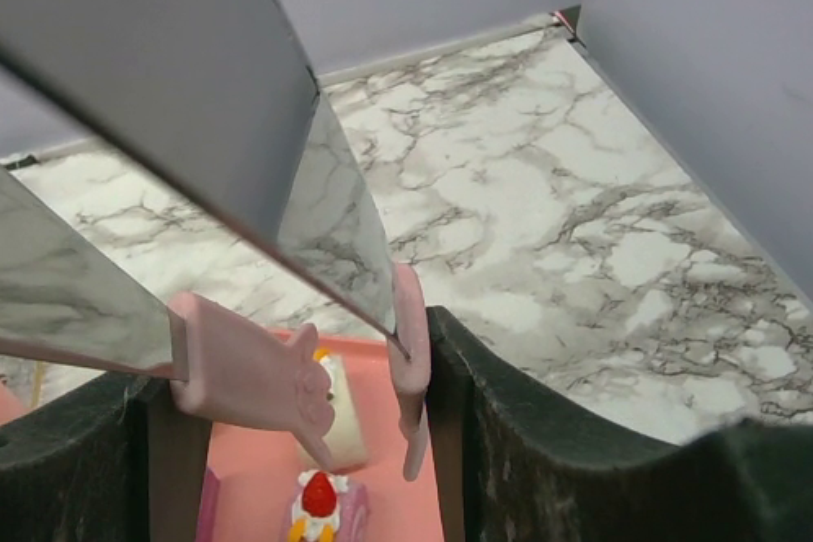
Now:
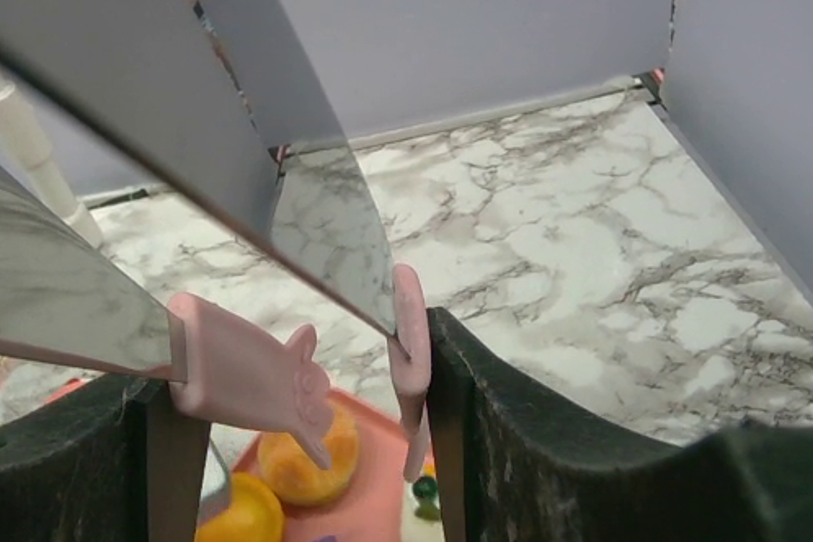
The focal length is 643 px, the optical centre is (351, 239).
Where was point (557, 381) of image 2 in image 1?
[496, 328]
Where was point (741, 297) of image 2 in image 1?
[673, 229]
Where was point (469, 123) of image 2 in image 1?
[386, 67]
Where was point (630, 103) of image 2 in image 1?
[550, 41]
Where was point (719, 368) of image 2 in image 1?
[657, 302]
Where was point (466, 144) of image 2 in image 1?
[384, 89]
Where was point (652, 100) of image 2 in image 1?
[571, 37]
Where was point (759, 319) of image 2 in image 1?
[692, 249]
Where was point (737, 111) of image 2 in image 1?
[657, 43]
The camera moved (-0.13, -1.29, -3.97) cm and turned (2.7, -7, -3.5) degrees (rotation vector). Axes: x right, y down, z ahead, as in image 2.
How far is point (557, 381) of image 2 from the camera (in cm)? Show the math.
Match in image 1: (496, 328)
Lens distortion: small
With the camera's turn undone = (496, 328) rotated by (-2.7, 7, 3.5) degrees = (576, 374)
Shift in x = 576 - 557 = 19 px
Pixels from centre = 576 - 351 = 225 px
Depth = (focal length * move right - pixels from centre * move ahead) / shift = (643 * (-0.13) - 225 * (-3.97)) / 19 = (-83.59 - (-893.25)) / 19 = 809.66 / 19 = 42.6 cm
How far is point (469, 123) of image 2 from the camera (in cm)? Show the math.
Match in image 1: (386, 67)
Lens distortion: small
With the camera's turn undone = (386, 67) rotated by (-2.7, 7, 3.5) degrees = (474, 102)
Shift in y = 102 - 123 = -21 px
Pixels from centre = 102 - 239 = -137 px
Depth = (focal length * move down - pixels from centre * move ahead) / shift = (643 * (-1.29) - (-137) * (-3.97)) / (-21) = (-829.47 - 543.89) / (-21) = -1373.36 / (-21) = 65.4 cm
